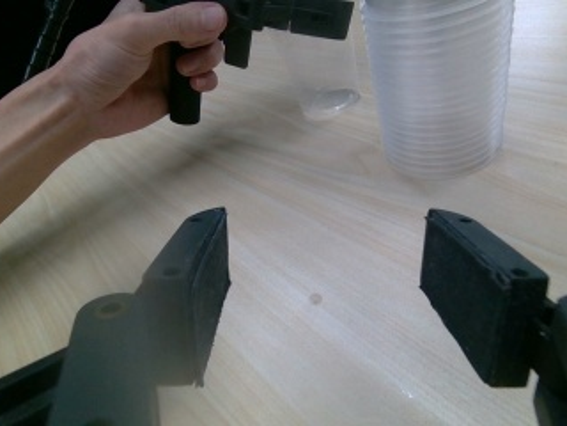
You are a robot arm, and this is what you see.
Tell me the distance from the camera to the spot at <160, 71>. (in inches) Answer in JSON.
Answer:
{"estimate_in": 11.2}
Need to know the nearer one: the spot at <385, 59> or the spot at <353, 128>. Answer in JSON.
Answer:
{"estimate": "spot at <385, 59>"}
Is the spot at <346, 169> at less than 4 in from the camera? Answer in JSON.
Answer:
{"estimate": false}
